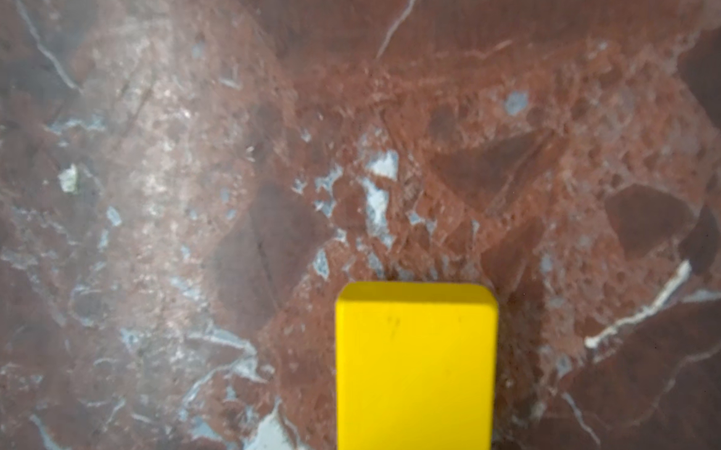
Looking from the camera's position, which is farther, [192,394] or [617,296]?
[192,394]

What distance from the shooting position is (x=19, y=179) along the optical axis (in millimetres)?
107

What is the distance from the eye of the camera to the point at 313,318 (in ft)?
0.320

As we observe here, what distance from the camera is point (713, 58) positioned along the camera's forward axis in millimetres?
77

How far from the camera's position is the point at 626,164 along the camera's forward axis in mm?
82

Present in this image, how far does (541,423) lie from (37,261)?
12.4 cm

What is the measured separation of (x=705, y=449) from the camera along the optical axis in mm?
85

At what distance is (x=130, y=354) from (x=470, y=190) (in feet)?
0.290

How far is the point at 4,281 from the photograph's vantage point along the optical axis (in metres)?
0.111

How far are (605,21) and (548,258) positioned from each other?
4.7cm

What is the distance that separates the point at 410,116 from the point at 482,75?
0.017 meters

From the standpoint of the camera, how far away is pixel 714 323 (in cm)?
8.2

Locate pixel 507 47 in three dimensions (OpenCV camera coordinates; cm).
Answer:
(3.1, -3.5, 8.4)

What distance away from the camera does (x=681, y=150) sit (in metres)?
0.080

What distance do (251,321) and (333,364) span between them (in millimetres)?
21

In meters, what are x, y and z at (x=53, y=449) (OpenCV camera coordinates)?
(-0.076, 0.053, 0.114)

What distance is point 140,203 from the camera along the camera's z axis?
0.102 metres

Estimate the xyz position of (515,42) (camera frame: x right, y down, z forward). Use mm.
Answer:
(33, -35, 84)

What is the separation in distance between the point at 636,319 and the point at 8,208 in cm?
14.6
